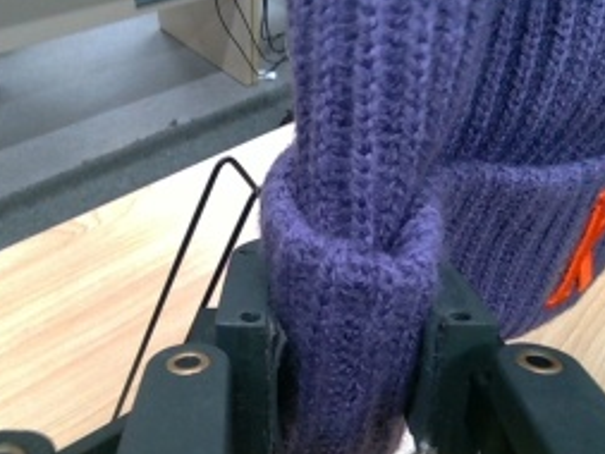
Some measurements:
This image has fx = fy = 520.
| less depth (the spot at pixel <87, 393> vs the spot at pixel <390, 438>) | The spot at pixel <390, 438>. |
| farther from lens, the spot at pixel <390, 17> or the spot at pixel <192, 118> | The spot at pixel <192, 118>. |
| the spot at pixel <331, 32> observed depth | 6.6 cm. |
